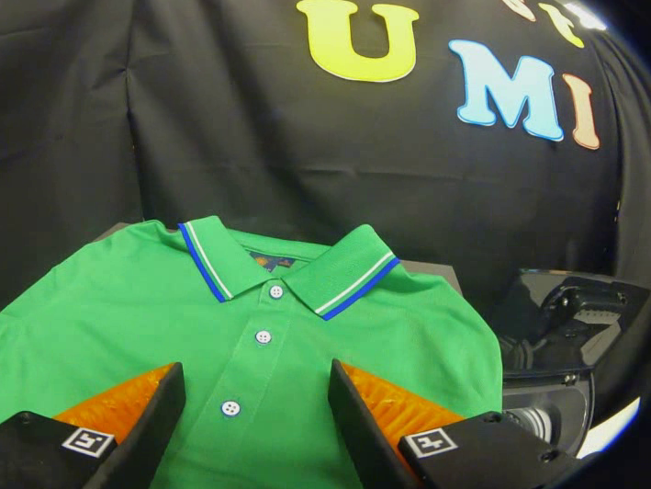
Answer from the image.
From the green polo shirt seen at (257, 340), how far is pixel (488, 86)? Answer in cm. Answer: 90.3 cm.
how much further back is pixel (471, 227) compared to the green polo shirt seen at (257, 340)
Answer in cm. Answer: 66.1 cm.
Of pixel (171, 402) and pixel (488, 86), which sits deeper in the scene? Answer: Pixel (488, 86).
